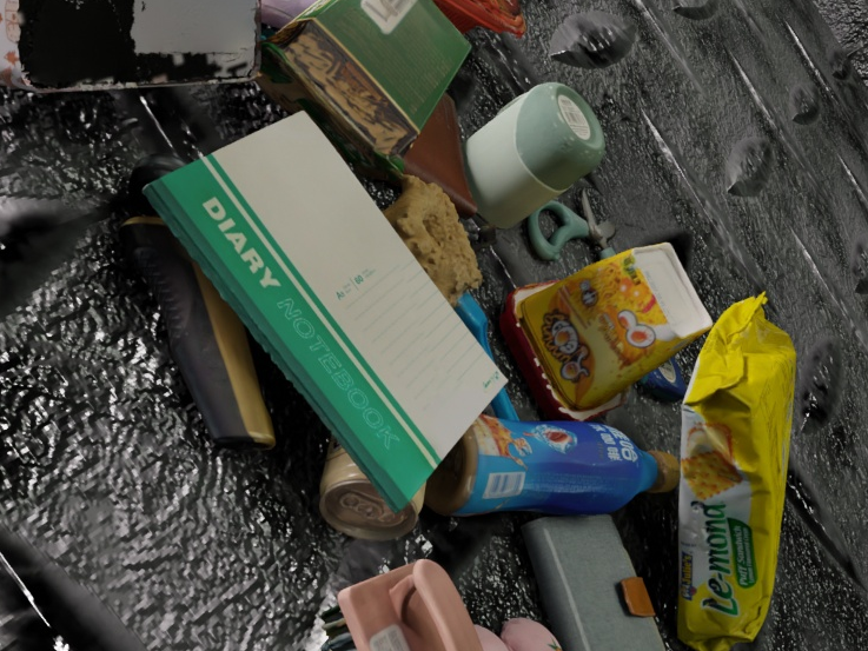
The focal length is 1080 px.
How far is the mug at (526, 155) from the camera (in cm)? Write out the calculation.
Endpoints: (473, 196), (590, 107)
Real size ≈ 12.3 cm
Size in the image = sqrt((590 - 473)^2 + (196 - 107)^2) = 147 px
Depth = focal length * real size / size in the image = 1080 * 12.3 / 147 = 90.4 cm
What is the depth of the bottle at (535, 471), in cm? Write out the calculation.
Endpoints: (428, 479), (677, 476)
Real size ≈ 16.7 cm
Size in the image = sqrt((677 - 428)^2 + (479 - 476)^2) = 249 px
Depth = focal length * real size / size in the image = 1080 * 16.7 / 249 = 72.4 cm
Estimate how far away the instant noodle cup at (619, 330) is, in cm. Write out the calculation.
Endpoints: (520, 371), (692, 285)
Real size ≈ 14.8 cm
Size in the image = sqrt((692 - 520)^2 + (371 - 285)^2) = 192 px
Depth = focal length * real size / size in the image = 1080 * 14.8 / 192 = 83.2 cm
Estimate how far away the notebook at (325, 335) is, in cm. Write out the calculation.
Endpoints: (219, 148), (452, 447)
Real size ≈ 21.2 cm
Size in the image = sqrt((452 - 219)^2 + (447 - 148)^2) = 379 px
Depth = focal length * real size / size in the image = 1080 * 21.2 / 379 = 60.4 cm
